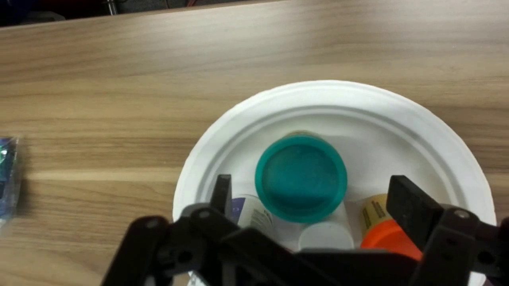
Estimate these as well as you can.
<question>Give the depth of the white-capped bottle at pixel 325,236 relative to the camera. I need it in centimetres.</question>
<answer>around 16.4 cm</answer>
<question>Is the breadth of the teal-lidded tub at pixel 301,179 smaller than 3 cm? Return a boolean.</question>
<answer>false</answer>
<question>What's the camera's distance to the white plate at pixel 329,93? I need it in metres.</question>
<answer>around 0.180 m</answer>
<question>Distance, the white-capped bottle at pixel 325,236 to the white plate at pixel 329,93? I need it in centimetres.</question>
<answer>around 8.5 cm</answer>
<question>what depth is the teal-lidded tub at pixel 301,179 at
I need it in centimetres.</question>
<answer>around 16.1 cm</answer>
